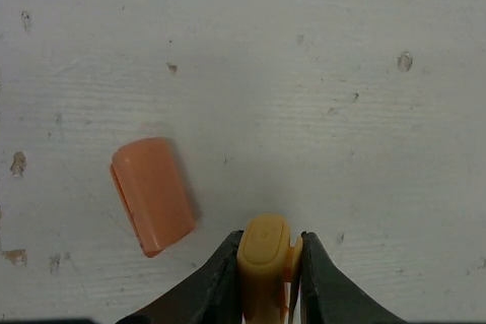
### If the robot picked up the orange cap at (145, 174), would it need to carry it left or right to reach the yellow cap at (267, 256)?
right

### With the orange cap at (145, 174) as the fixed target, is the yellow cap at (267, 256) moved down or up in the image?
up

